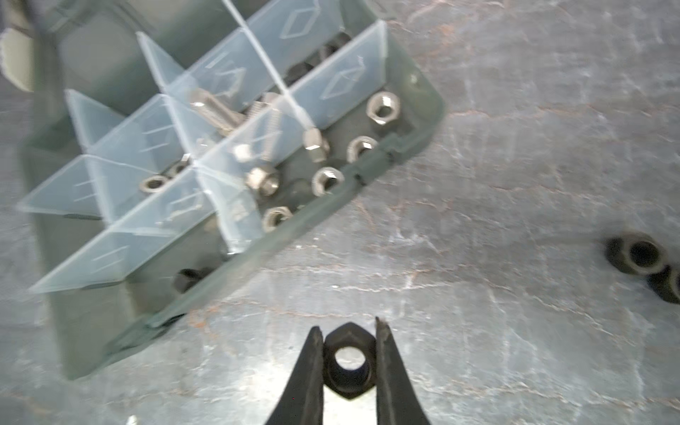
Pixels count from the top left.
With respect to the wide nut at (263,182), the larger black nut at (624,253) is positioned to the right in the frame.
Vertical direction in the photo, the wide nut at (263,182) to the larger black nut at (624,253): down.
